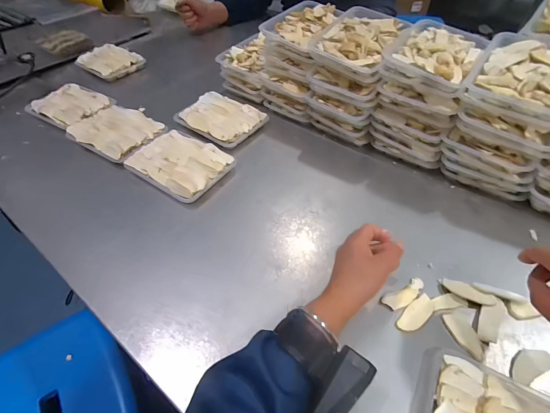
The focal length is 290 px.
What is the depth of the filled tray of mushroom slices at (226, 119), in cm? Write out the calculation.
Endpoints: (174, 116), (268, 120)
True size ≈ 21.2 cm
Apparent size = √((268 - 174)² + (120 - 116)²) = 94 px
Depth = focal length · true size / apparent size = 290 · 21.2 / 94 = 65.4 cm
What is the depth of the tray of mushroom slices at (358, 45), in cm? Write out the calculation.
Endpoints: (312, 55), (407, 24)
True size ≈ 18.8 cm
Apparent size = √((407 - 312)² + (55 - 24)²) = 100 px
Depth = focal length · true size / apparent size = 290 · 18.8 / 100 = 54.5 cm
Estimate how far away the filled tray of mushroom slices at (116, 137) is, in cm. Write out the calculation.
Endpoints: (66, 132), (165, 126)
True size ≈ 21.5 cm
Apparent size = √((165 - 66)² + (132 - 126)²) = 99 px
Depth = focal length · true size / apparent size = 290 · 21.5 / 99 = 63.0 cm
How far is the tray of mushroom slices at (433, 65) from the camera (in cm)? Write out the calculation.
Endpoints: (387, 49), (466, 76)
True size ≈ 14.4 cm
Apparent size = √((466 - 387)² + (76 - 49)²) = 83 px
Depth = focal length · true size / apparent size = 290 · 14.4 / 83 = 50.3 cm
